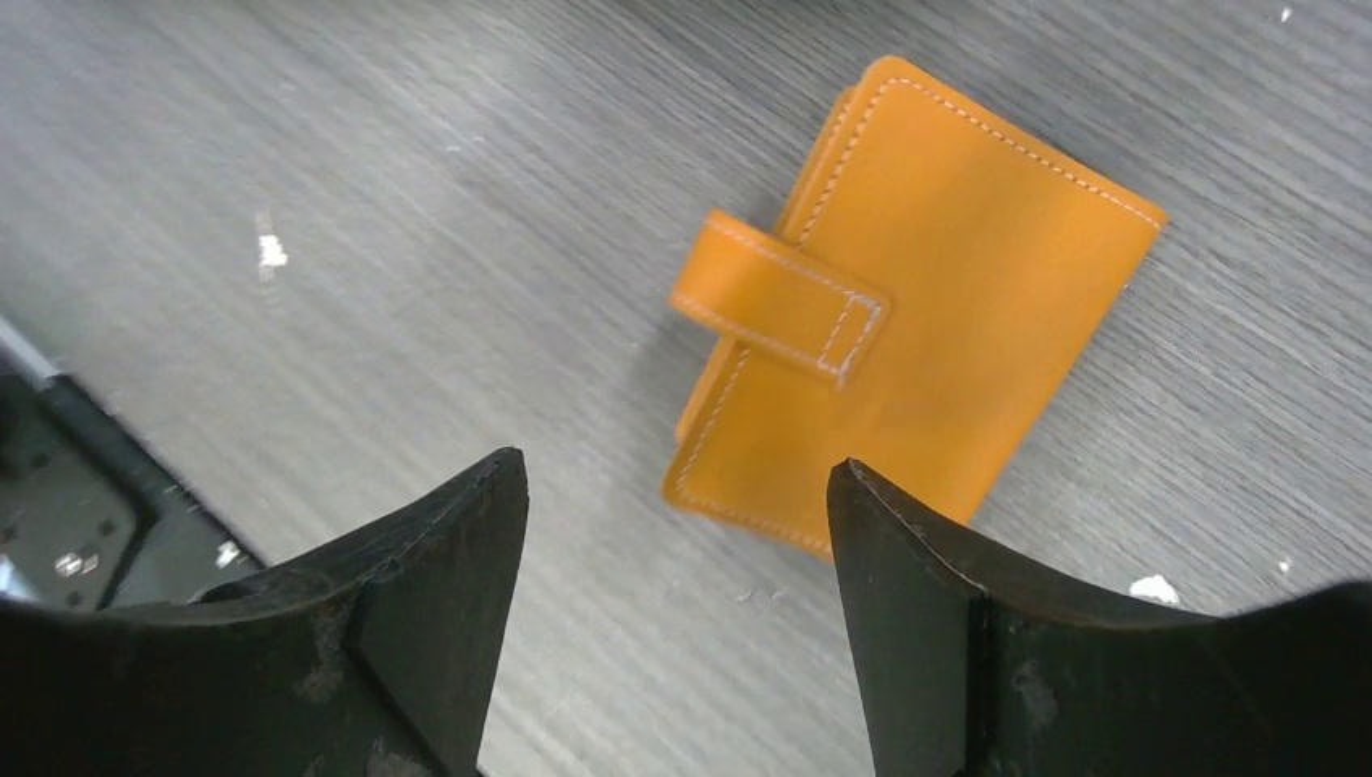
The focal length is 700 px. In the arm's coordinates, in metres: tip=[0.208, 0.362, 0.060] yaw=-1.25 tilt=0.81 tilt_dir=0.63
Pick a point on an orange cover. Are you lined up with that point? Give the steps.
Orange cover: pixel (901, 314)
Where the gripper would land if it went straight down: (685, 462)
Error right in the image ≈ 0.045 m
Error up in the image ≈ 0.034 m
Image right, in the arm's axes = (cos(yaw), sin(yaw)) = (cos(-1.25), sin(-1.25)) = (0.315, -0.949)
Image up, in the arm's axes = (-sin(yaw), cos(yaw)) = (0.949, 0.315)
Move = error right × image right + error up × image up = 0.045 × (0.315, -0.949) + 0.034 × (0.949, 0.315) = (0.046, -0.032) m
New position = tip + move = (0.208, 0.362) + (0.046, -0.032) = (0.254, 0.330) m
Length of the move = √(0.046² + (-0.032)²) = 0.056 m
Lined up (within 0.02 m)? 0.056 ≥ 0.02, so no
